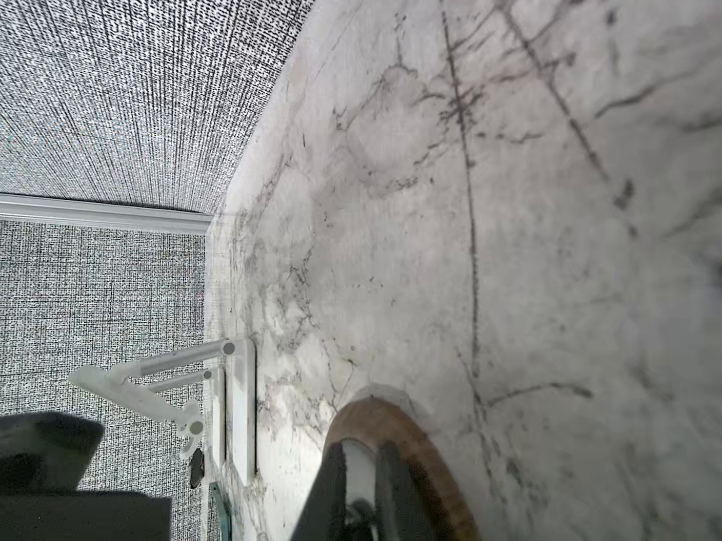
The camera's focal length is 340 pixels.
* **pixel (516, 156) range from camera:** 2.9 in
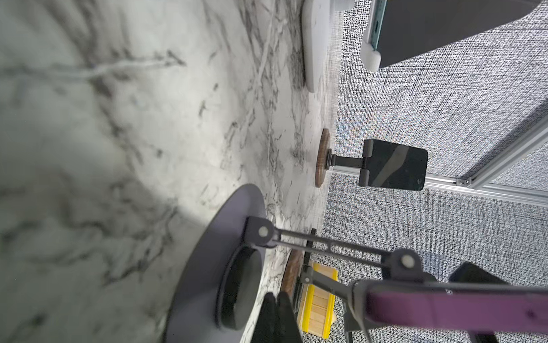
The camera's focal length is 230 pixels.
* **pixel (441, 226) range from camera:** 29.6 in
